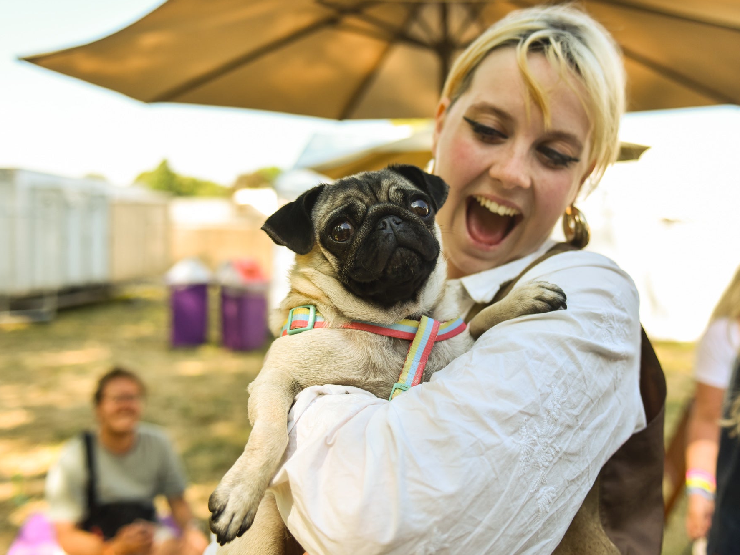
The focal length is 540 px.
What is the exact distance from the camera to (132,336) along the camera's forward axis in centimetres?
1267

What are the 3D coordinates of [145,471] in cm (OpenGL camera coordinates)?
(-182, -158, -450)

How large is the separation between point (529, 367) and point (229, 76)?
12.4 feet

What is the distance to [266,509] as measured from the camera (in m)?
1.71

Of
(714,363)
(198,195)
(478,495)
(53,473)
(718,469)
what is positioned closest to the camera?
(478,495)

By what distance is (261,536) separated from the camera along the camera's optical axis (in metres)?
1.68

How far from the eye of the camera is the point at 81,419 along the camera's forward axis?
7599 millimetres

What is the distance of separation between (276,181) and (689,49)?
24.3 ft

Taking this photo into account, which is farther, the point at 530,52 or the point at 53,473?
the point at 53,473

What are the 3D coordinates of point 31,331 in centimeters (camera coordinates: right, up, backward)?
(-785, -126, -1293)

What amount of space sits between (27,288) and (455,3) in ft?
46.3

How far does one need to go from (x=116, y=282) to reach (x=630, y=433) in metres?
19.9

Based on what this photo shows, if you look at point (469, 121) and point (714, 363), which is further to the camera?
point (714, 363)

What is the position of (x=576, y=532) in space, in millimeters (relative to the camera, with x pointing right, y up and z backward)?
(627, -775, -1625)

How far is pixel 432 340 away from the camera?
5.79 ft

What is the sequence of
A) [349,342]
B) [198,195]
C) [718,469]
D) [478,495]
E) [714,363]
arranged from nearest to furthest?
1. [478,495]
2. [349,342]
3. [718,469]
4. [714,363]
5. [198,195]

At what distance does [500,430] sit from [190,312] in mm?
10741

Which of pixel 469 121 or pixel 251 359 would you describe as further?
pixel 251 359

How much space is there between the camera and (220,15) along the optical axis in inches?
135

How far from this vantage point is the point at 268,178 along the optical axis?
28.1 m

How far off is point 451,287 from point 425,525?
1139 millimetres

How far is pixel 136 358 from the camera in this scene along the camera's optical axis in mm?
10730

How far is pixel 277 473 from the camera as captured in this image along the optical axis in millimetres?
1448
